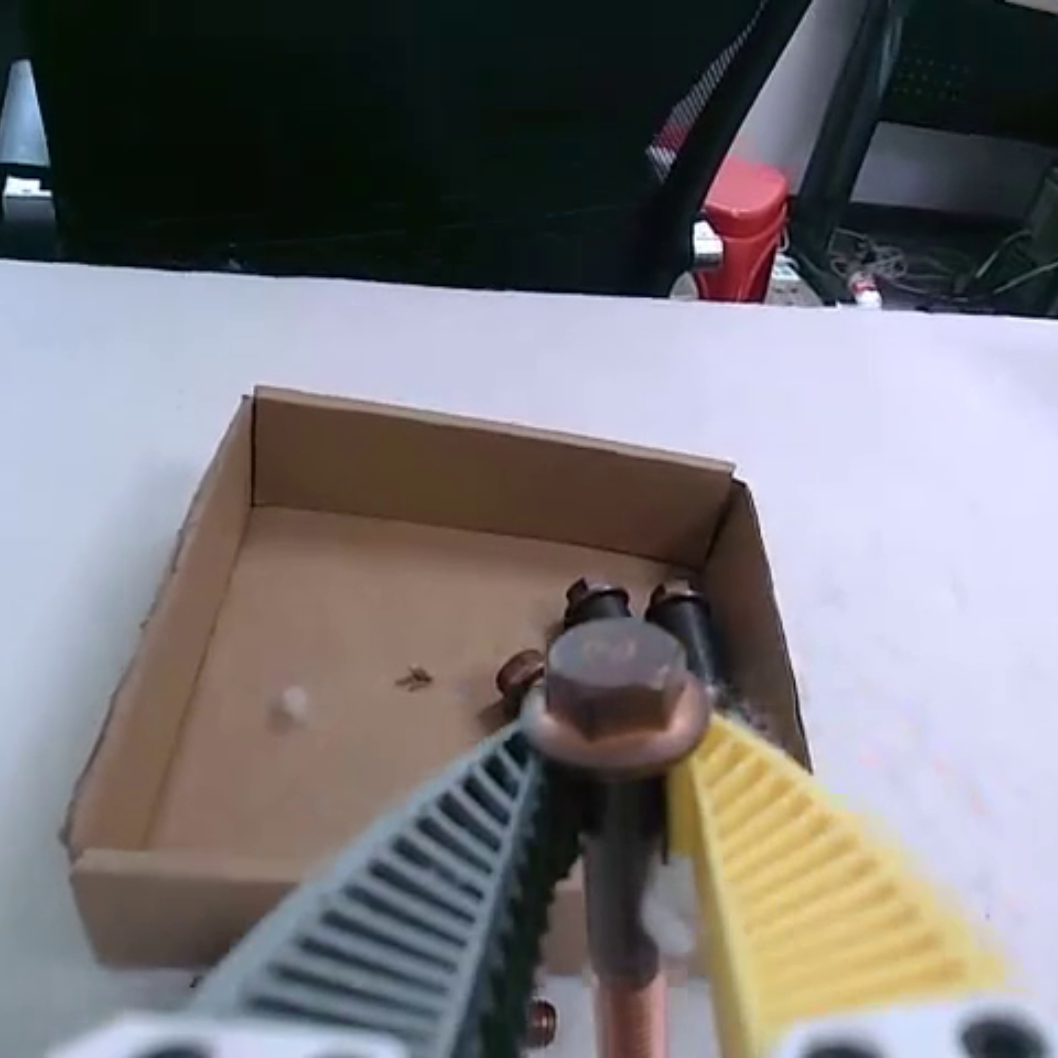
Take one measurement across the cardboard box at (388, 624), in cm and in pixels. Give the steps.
Actual size ~ 20.2 cm
Opposite edges: (108, 719), (751, 502)
Size in the image = sqrt((751 - 108)**2 + (719 - 502)**2) = 679 px
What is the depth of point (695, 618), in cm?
32.5
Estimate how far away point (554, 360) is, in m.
0.448
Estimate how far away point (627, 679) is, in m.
0.112
